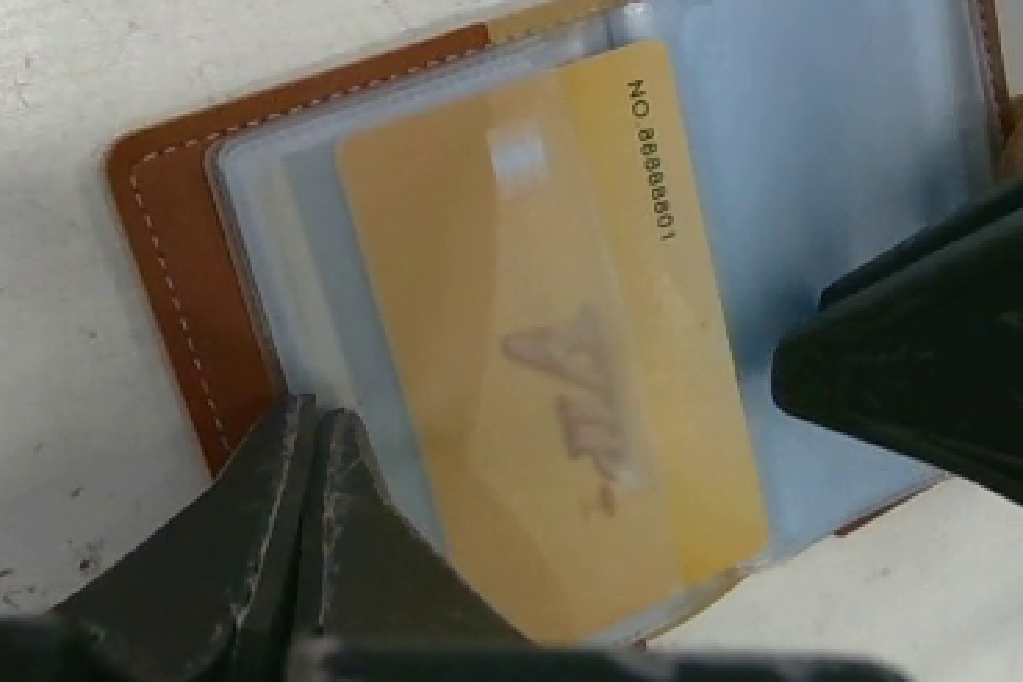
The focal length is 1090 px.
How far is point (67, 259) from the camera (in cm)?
14.3
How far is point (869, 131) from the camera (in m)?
0.182
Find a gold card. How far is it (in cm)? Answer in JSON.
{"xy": [528, 212], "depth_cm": 15.8}
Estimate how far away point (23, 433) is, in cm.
14.4
